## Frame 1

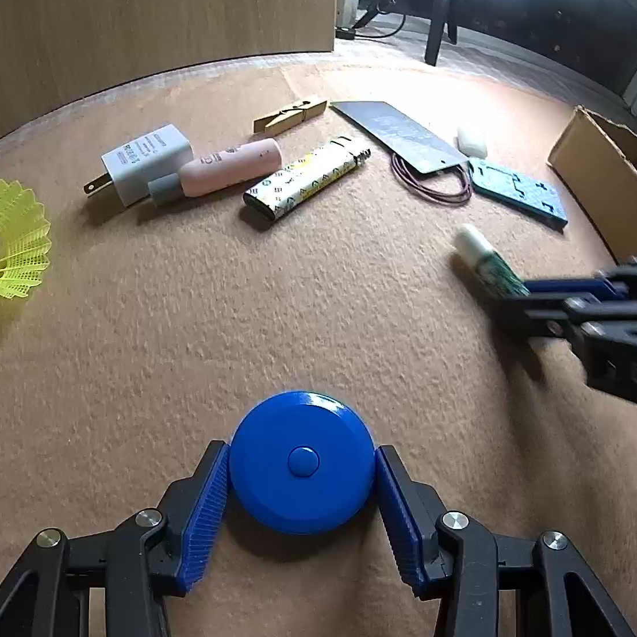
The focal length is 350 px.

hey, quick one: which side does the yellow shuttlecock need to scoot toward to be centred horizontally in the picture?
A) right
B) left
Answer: A
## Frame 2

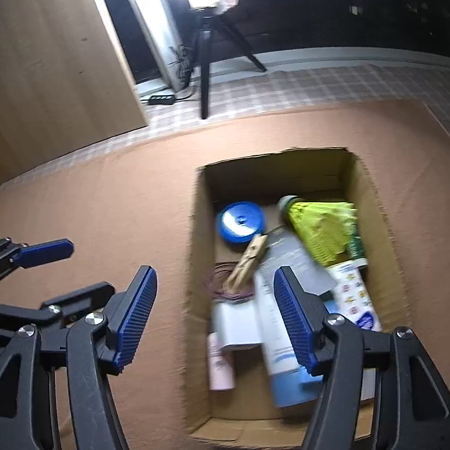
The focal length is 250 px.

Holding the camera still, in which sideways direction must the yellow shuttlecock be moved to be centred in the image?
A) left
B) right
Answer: A
